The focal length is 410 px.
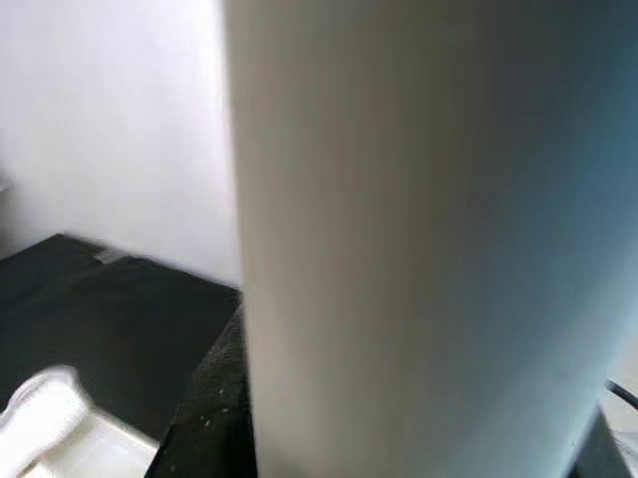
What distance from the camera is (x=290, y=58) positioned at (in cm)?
4.4

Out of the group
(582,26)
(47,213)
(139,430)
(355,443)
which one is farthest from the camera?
(47,213)

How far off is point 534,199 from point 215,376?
5.9cm

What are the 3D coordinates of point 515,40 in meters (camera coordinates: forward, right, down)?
(0.042, 0.020, -0.021)

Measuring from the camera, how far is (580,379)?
0.066 metres

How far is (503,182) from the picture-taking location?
1.90 inches

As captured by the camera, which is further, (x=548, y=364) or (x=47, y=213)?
(x=47, y=213)

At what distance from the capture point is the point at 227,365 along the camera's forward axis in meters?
0.074

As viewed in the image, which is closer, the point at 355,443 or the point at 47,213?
the point at 355,443

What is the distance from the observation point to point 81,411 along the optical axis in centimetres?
34.5

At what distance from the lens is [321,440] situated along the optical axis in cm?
6.5

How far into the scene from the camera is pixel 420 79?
1.74 inches

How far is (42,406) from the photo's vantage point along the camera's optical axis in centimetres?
33.0

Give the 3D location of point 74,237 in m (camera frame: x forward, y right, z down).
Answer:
(0.776, -0.485, -0.006)

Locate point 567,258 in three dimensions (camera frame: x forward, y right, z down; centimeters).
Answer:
(5.4, 3.2, 0.2)

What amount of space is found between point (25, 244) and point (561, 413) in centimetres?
102.9

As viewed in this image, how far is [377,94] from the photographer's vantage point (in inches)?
1.82

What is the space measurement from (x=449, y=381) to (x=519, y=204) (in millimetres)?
27

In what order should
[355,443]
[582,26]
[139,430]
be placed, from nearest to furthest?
[582,26] < [355,443] < [139,430]

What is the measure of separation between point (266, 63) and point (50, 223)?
91.5 centimetres

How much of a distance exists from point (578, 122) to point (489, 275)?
20mm

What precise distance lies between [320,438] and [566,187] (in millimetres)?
51

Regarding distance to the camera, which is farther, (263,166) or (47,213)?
(47,213)
